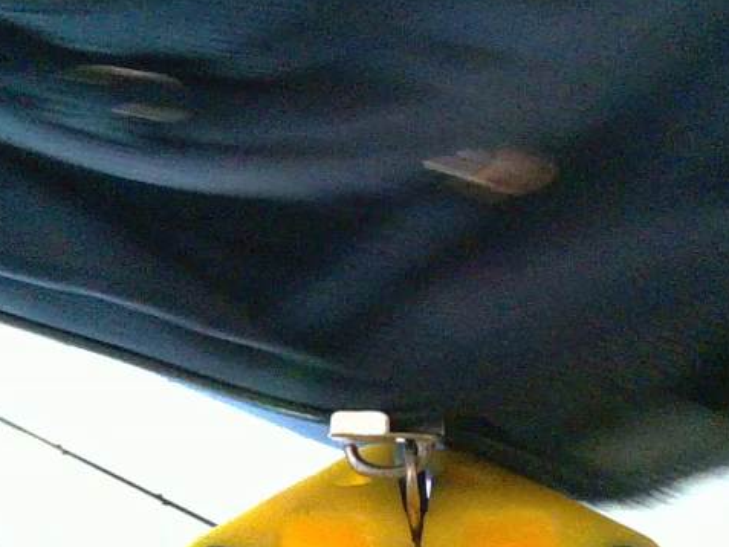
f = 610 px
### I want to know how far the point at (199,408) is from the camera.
I'd estimate 316mm.

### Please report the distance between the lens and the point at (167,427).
The depth is 333mm.

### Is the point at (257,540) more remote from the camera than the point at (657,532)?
no

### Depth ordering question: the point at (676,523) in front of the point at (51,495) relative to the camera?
yes

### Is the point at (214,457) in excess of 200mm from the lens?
yes

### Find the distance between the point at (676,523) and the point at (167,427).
Around 252mm, point to point.

